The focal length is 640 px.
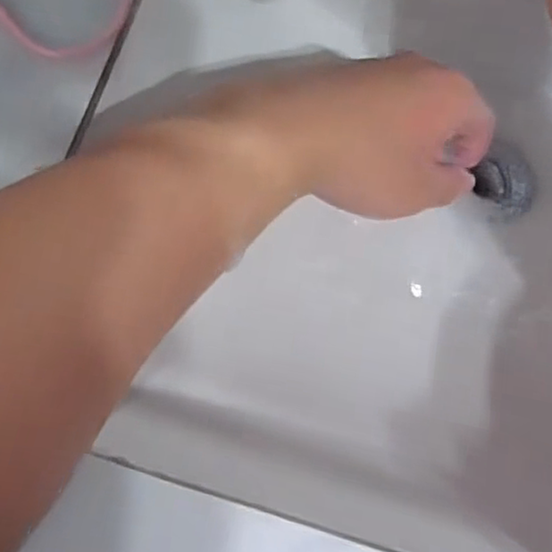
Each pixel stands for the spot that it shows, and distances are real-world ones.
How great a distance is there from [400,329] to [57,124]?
0.740 feet

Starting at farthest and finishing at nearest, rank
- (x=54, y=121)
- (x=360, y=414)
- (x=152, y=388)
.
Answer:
(x=360, y=414) > (x=152, y=388) > (x=54, y=121)

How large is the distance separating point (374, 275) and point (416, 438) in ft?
0.309

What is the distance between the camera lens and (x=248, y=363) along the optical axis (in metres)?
0.354

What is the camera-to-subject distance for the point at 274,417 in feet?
1.130

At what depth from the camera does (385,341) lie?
1.257ft

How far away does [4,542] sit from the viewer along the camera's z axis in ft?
0.691

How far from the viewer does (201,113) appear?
9.66 inches

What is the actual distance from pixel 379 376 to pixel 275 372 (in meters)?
0.059

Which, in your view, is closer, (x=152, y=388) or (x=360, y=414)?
(x=152, y=388)

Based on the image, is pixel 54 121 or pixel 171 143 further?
pixel 54 121

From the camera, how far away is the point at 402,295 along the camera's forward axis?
39.7 centimetres

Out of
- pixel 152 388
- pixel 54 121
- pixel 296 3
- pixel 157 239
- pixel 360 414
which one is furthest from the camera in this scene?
pixel 296 3

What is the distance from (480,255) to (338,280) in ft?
0.301

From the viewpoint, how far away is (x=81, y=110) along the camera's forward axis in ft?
0.889

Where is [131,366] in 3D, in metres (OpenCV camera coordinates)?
(-0.050, 0.029, 0.225)

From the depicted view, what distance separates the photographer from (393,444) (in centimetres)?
35.1

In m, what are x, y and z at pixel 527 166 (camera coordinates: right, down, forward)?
(0.167, -0.076, 0.434)

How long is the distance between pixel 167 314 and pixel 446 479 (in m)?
0.186

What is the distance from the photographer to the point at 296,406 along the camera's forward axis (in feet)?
1.155

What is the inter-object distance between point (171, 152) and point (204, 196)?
0.023m

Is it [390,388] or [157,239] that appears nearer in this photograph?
[157,239]

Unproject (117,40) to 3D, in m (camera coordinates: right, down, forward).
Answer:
(-0.073, -0.109, 0.278)
